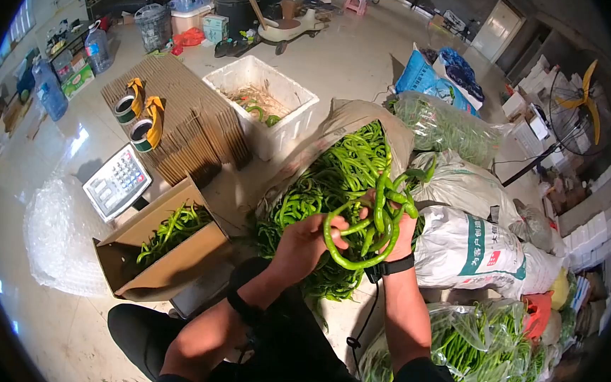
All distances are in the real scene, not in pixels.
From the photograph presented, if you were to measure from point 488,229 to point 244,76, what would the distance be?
4.998 ft

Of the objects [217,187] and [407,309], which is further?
[217,187]

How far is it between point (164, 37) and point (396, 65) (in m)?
2.162

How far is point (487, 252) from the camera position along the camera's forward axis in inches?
26.34

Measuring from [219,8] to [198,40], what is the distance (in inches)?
13.42

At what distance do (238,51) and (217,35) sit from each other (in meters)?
0.289

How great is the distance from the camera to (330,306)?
2.631 feet

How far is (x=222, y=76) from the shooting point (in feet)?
3.216

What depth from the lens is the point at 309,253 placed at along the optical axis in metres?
0.311

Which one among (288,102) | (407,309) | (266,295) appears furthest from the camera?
(288,102)

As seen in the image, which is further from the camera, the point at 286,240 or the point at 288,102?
the point at 288,102

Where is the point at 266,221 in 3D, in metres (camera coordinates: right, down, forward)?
(-0.153, 0.120, 0.840)

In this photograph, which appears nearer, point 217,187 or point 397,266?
point 397,266

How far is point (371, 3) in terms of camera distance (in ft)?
9.974

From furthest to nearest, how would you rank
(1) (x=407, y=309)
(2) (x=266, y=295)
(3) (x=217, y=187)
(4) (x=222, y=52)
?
1. (4) (x=222, y=52)
2. (3) (x=217, y=187)
3. (1) (x=407, y=309)
4. (2) (x=266, y=295)

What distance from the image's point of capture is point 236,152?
0.824 m

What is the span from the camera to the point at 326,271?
72.4 cm

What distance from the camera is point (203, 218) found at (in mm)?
628

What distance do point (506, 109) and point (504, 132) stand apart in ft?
6.882

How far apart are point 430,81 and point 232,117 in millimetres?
1437

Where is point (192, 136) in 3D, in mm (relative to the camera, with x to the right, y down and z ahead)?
(-375, -175, 636)

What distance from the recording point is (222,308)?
287 millimetres

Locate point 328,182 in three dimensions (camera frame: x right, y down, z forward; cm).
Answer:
(8.3, -3.0, 79.5)
